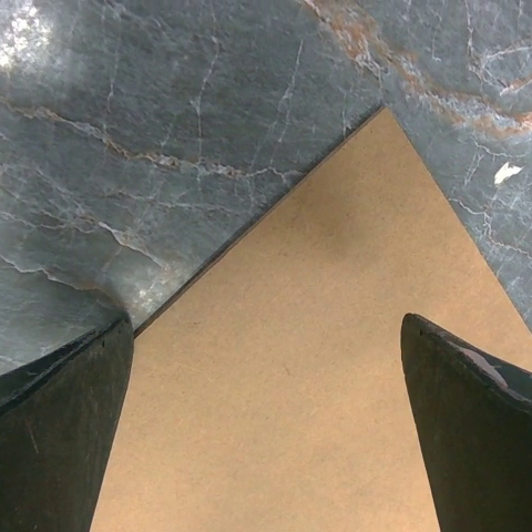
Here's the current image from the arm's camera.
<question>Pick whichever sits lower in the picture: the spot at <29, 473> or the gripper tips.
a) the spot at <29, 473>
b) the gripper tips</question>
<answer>a</answer>
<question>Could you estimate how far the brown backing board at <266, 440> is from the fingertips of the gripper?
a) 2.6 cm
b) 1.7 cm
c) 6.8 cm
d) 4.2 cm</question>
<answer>c</answer>
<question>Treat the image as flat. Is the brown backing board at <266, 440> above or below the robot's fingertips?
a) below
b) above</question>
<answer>a</answer>
